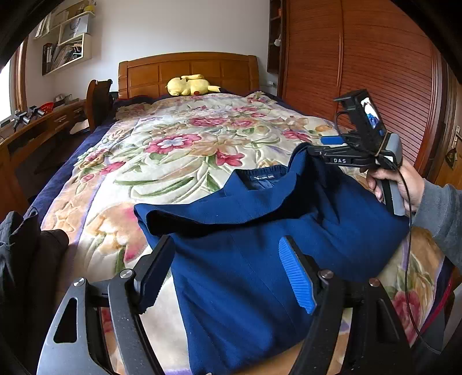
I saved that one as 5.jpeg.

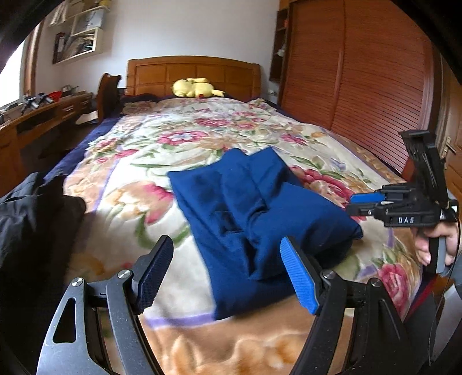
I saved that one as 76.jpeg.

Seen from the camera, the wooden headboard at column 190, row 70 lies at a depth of 54.7 in.
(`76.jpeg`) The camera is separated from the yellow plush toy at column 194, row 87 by 52.8 in.
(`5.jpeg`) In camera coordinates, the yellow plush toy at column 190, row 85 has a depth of 49.8 in.
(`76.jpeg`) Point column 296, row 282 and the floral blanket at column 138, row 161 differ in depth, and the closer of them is point column 296, row 282.
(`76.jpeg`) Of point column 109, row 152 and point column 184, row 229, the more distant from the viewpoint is point column 109, row 152.
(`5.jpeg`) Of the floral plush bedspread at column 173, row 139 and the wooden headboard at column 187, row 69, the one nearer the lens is the floral plush bedspread.
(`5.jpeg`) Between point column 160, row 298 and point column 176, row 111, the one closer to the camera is point column 160, row 298.
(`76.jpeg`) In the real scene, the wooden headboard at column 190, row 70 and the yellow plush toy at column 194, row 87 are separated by 10.7 in, point to point.
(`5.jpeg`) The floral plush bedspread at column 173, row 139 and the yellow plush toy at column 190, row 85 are 37.4 in apart.
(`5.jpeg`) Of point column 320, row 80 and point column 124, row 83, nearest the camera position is point column 320, row 80.
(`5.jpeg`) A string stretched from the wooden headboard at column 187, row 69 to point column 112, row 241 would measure 64.6 in.
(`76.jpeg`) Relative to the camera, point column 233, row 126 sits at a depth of 34.0 in.
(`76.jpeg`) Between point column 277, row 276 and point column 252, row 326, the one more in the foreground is point column 252, row 326.
